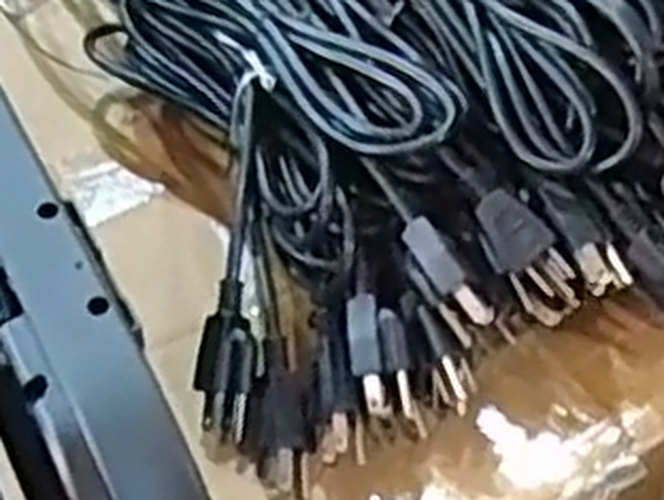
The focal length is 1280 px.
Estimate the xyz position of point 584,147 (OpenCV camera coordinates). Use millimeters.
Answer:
(111, -45, 556)

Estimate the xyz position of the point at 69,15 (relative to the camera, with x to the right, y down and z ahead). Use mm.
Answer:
(-151, -135, 740)

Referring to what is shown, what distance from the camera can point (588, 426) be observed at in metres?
0.569

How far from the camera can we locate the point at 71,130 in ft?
2.233

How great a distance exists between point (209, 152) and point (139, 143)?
3.8cm

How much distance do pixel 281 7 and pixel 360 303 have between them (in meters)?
0.164

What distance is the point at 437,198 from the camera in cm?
59.1

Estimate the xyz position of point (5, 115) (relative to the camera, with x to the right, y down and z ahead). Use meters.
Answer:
(-0.136, -0.056, 0.541)

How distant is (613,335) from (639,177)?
8.1 centimetres

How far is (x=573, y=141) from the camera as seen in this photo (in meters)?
0.567

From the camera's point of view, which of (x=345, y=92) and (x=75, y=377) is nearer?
(x=75, y=377)

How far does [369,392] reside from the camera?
21.82 inches

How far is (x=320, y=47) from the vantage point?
61.4cm

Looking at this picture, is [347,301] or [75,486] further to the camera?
[347,301]

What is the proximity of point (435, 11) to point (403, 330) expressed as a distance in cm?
16.0

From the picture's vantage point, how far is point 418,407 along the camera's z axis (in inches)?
22.24

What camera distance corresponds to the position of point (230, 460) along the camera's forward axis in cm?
57.6

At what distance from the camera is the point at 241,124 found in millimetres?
618

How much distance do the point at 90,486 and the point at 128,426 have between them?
0.024 meters

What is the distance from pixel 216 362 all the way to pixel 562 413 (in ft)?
0.511

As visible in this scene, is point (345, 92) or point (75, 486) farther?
point (345, 92)

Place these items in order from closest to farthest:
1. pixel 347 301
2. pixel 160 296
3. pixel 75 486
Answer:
1. pixel 75 486
2. pixel 347 301
3. pixel 160 296

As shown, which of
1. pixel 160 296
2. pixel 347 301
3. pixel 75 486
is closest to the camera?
pixel 75 486
